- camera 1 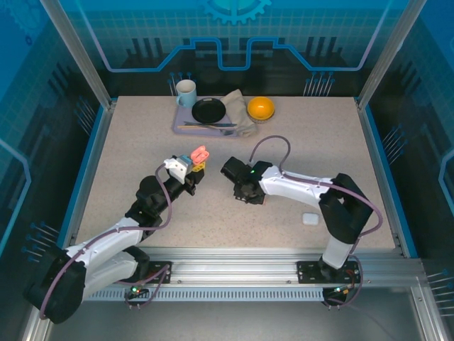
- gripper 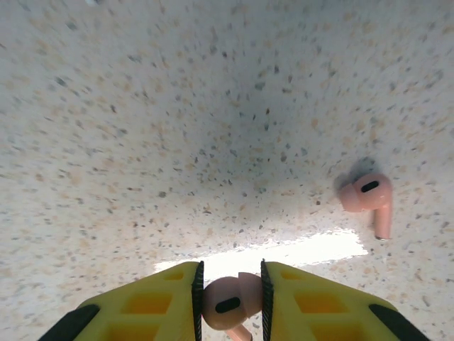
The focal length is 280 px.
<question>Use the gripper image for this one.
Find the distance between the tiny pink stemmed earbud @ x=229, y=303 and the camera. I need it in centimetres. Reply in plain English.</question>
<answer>Around 8.0cm.</answer>
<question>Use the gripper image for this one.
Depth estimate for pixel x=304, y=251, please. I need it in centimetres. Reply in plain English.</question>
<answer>The camera is 13.8cm from pixel x=304, y=251.</answer>
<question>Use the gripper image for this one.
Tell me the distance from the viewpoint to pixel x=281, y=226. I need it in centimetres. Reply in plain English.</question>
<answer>Looks like 13.7cm.</answer>
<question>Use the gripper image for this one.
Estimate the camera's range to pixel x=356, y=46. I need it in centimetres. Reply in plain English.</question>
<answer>That's 11.8cm.</answer>
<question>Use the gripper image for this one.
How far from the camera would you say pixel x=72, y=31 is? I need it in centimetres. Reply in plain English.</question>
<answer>13.0cm.</answer>
